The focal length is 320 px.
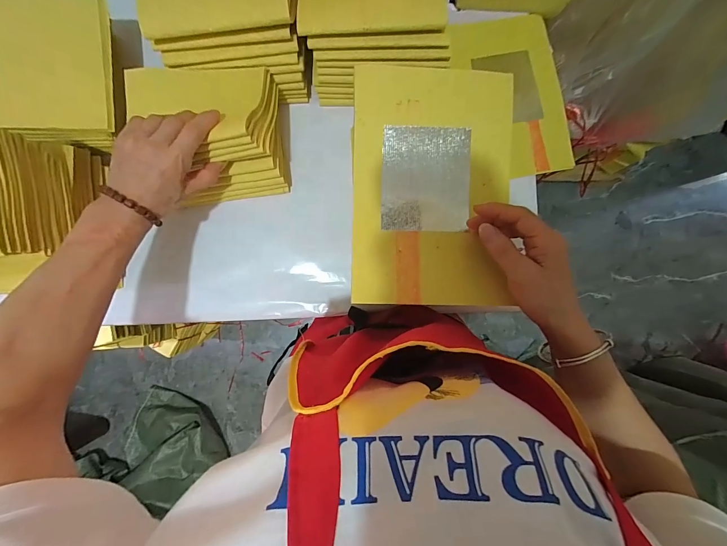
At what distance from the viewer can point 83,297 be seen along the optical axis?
266mm

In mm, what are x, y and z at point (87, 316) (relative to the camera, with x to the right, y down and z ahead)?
(-230, 36, 265)

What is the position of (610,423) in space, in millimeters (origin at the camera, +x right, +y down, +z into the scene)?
(213, 129, 274)

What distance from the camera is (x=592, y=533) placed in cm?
14.4

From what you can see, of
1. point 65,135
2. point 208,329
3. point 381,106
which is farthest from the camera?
point 208,329

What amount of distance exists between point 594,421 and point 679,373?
1295mm

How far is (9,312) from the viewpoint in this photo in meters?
0.236

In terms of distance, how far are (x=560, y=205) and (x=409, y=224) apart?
1.344 meters

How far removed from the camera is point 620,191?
4.465 feet

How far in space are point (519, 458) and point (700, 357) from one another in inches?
76.51

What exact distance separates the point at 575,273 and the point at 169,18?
166.4cm

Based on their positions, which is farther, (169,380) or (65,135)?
(169,380)

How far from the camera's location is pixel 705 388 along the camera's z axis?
1.082m

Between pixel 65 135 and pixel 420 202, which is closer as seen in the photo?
pixel 420 202

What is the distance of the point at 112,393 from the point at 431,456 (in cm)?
156.4

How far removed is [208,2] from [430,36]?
24.0 cm

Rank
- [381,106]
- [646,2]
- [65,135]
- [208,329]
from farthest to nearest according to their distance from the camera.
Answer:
[208,329], [646,2], [65,135], [381,106]

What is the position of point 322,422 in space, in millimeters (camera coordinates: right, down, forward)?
(-22, 81, 174)

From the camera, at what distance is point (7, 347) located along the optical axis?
8.76 inches

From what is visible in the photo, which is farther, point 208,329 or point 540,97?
point 208,329

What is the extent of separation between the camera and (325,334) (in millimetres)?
406

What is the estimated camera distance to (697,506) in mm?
212

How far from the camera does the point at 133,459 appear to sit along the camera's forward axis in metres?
1.187
